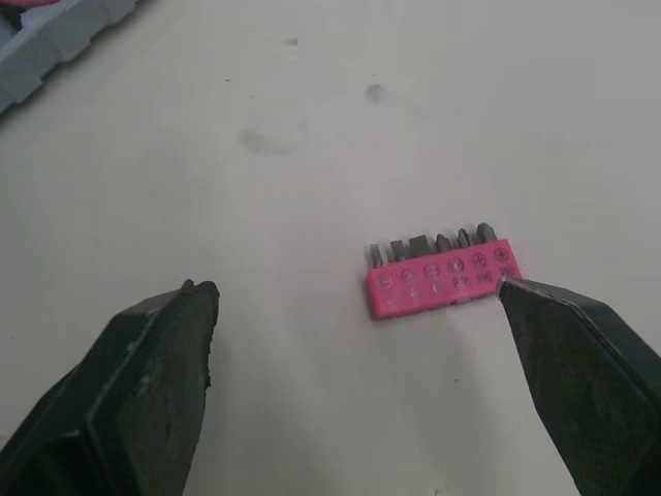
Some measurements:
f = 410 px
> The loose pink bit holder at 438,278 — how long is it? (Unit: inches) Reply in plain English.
Tip to tip, the loose pink bit holder at 438,278 measures about 2.0 inches.
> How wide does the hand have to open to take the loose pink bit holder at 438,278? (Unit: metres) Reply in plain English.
The breadth of the loose pink bit holder at 438,278 is about 0.018 metres.
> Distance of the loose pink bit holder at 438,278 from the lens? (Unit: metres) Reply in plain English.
The camera sees the loose pink bit holder at 438,278 at a depth of 0.135 metres.
